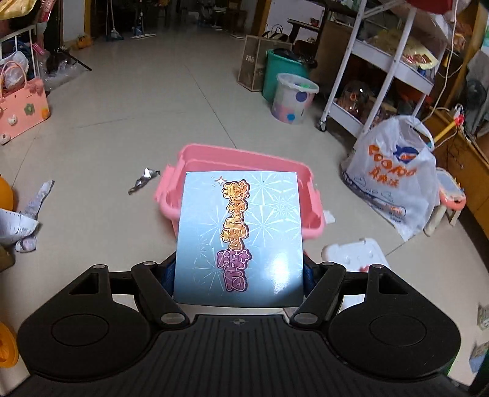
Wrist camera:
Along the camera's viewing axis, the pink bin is 0.467m out.
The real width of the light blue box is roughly 0.068m.
